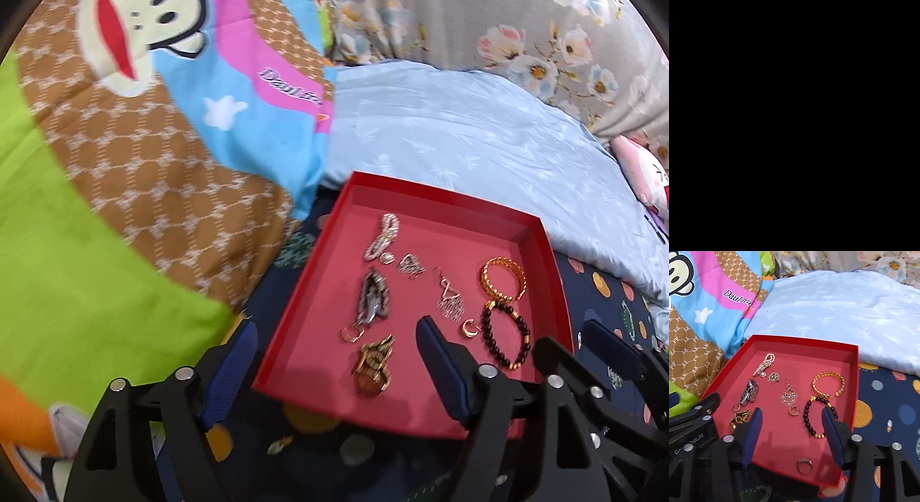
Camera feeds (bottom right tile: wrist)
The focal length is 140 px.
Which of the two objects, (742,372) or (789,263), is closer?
(742,372)

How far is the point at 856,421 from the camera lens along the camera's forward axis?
205mm

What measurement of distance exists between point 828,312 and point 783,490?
42.8cm

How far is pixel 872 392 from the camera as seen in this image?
0.237 metres

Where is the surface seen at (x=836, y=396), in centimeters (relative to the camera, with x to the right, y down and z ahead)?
(7.3, 3.4, 23.8)

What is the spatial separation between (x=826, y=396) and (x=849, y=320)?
0.230 m

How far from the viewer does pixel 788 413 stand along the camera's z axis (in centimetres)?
23.0

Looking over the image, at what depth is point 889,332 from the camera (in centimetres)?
29.7

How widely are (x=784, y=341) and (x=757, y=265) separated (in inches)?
18.39

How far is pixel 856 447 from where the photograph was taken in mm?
66

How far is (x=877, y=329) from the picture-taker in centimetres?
30.9

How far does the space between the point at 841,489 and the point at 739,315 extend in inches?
17.28

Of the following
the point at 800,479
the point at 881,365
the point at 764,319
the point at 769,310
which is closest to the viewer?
the point at 800,479

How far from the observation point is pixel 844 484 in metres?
0.142

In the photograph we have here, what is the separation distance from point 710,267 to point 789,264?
0.674 m

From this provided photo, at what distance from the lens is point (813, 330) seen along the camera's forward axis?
12.50 inches

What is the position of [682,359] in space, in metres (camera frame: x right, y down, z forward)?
(-0.260, -0.039, 0.253)

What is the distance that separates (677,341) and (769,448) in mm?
311

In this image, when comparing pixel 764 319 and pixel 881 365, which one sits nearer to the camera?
pixel 881 365

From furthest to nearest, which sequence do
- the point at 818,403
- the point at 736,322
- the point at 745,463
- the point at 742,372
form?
the point at 736,322 → the point at 742,372 → the point at 818,403 → the point at 745,463

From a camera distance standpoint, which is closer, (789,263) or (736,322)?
(736,322)

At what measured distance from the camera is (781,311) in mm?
396

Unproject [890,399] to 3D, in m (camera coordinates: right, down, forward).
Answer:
(0.181, 0.042, 0.221)
